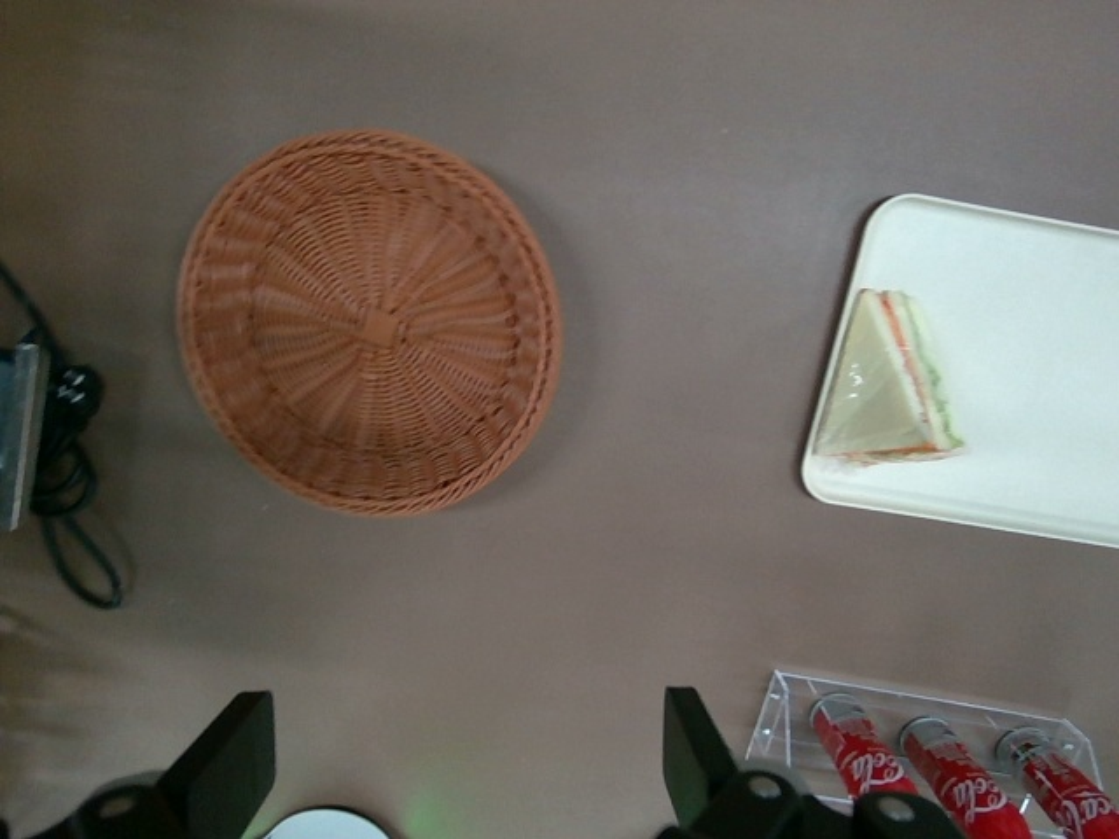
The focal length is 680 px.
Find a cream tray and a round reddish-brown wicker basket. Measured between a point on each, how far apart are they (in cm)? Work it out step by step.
Cream tray: at (1032, 350), depth ≈ 57.5 cm
Round reddish-brown wicker basket: at (369, 318), depth ≈ 55.0 cm
Difference in the image plane ≈ 55.8 cm
Depth difference = 57.5 − 55.0 = 2.5 cm
Total distance = √(difference in the image plane² + depth difference²) = √(55.8² + 2.5²) = 55.9 cm
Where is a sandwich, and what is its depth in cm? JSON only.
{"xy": [892, 381], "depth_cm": 51.2}
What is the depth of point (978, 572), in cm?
62.7
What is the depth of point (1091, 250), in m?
0.554
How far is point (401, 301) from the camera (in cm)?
54.7
